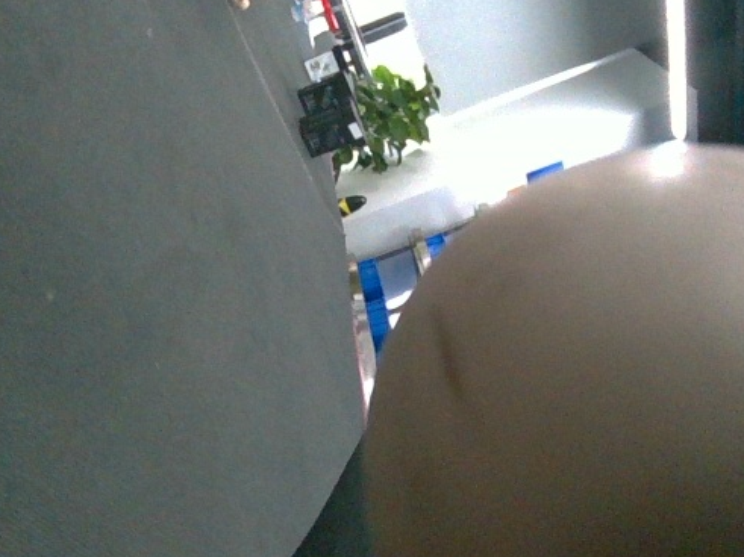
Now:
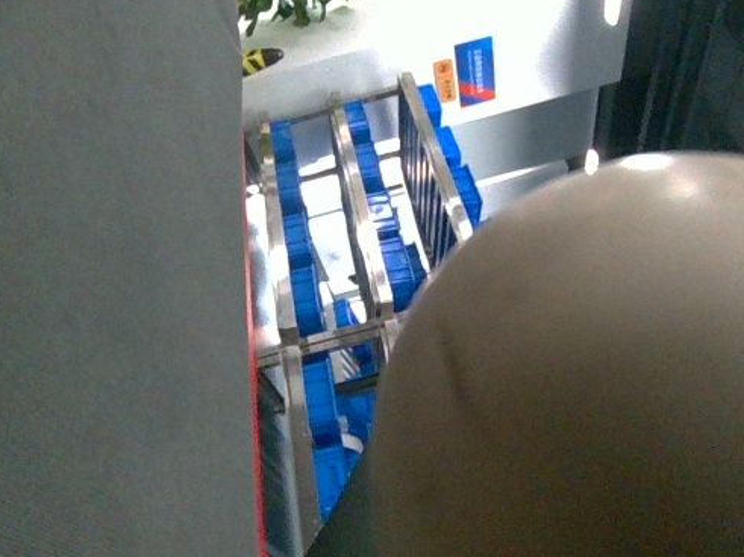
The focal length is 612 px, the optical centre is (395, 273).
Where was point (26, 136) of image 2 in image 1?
[217, 385]
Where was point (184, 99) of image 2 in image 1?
[308, 296]
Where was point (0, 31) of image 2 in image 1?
[196, 302]
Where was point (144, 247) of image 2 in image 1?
[295, 451]
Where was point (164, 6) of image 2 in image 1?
[288, 218]
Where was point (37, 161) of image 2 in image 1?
[225, 404]
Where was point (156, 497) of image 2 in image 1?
out of view
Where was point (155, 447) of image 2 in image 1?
out of view
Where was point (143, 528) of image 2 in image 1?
out of view
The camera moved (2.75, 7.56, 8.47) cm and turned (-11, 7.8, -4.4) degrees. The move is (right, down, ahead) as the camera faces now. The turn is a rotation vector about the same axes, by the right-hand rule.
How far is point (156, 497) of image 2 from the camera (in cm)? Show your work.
In image 1: out of view, so can't triangulate
Estimated depth ≈ 45.1 cm
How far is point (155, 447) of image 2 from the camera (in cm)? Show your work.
In image 1: out of view, so can't triangulate
Estimated depth ≈ 47.1 cm
